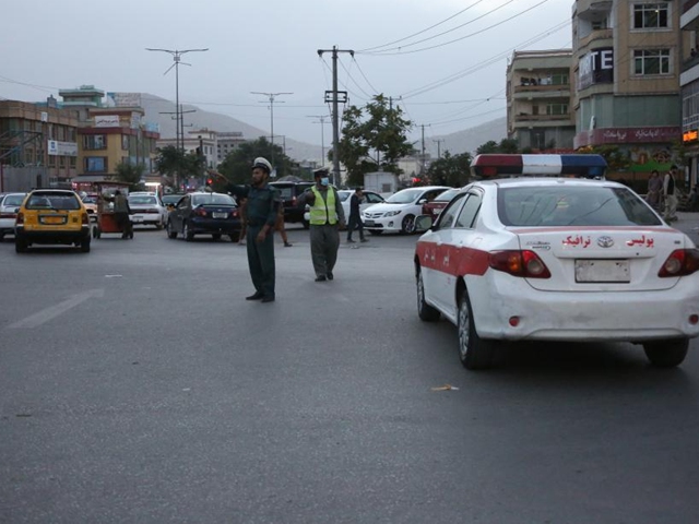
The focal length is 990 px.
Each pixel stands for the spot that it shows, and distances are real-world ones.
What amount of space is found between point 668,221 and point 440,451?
2767cm

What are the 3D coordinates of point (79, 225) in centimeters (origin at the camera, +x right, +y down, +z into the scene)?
(-637, -86, 2349)

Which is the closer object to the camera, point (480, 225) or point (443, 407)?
point (443, 407)

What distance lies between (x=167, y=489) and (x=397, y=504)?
3.74ft

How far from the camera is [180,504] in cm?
461

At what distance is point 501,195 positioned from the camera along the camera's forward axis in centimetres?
819

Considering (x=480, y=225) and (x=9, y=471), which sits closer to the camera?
(x=9, y=471)

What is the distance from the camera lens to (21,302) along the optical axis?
12.6m

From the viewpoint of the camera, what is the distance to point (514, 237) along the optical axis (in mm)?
7280

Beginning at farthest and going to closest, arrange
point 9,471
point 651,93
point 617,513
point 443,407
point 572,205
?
point 651,93 > point 572,205 > point 443,407 > point 9,471 > point 617,513

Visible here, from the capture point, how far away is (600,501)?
4.56 metres

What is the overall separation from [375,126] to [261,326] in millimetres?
56499

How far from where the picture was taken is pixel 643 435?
5.77 meters

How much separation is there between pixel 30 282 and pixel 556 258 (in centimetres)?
1063

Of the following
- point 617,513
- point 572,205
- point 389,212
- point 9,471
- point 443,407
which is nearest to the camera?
point 617,513

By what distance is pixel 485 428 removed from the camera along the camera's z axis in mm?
5956

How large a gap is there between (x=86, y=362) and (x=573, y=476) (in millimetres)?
4725

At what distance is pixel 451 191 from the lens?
32.4 m

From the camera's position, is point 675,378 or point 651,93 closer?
point 675,378

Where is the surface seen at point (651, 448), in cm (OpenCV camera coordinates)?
(169, 104, 547)

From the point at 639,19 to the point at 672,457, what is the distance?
58741 mm

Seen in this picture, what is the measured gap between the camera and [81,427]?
20.0ft

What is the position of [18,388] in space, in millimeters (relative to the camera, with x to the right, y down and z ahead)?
(-2419, 921, 7292)
